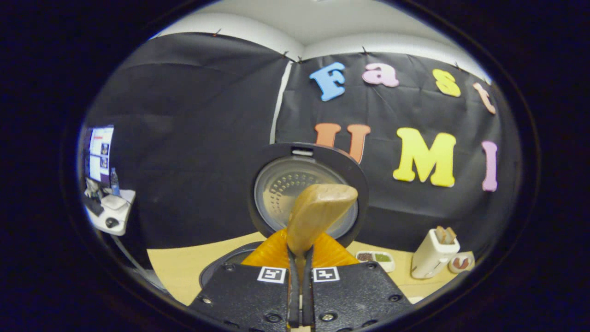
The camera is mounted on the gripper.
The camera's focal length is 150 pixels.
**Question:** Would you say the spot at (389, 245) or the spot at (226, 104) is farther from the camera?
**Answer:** The spot at (226, 104).

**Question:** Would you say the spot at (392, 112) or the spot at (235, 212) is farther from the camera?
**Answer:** The spot at (235, 212).

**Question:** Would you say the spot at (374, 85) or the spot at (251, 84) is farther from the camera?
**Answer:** The spot at (251, 84).

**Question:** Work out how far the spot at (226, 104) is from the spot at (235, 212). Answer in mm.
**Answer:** About 873mm.

